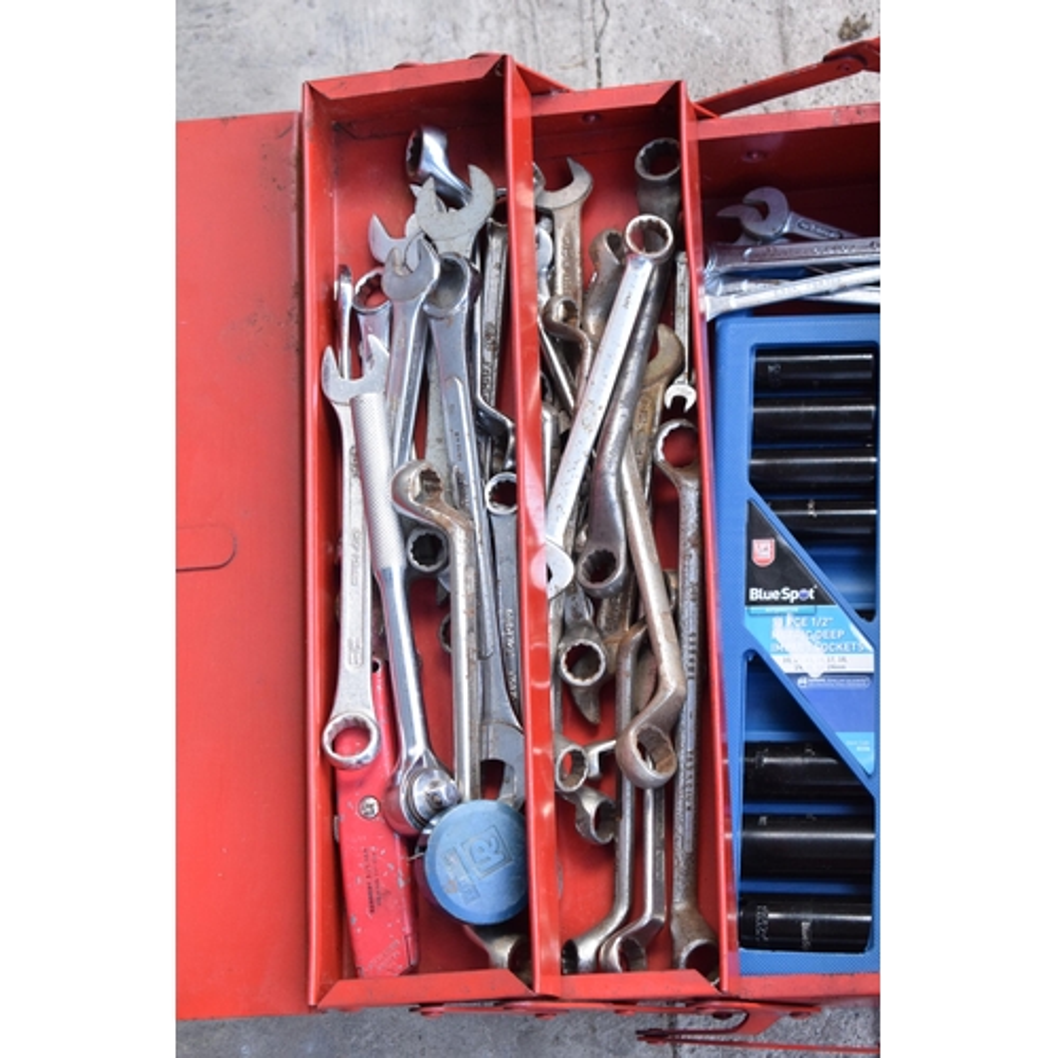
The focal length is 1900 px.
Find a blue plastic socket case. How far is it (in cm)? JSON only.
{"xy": [803, 593], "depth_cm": 95.6}
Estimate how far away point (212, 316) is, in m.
0.980
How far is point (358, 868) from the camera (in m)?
0.922
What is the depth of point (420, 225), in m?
0.990
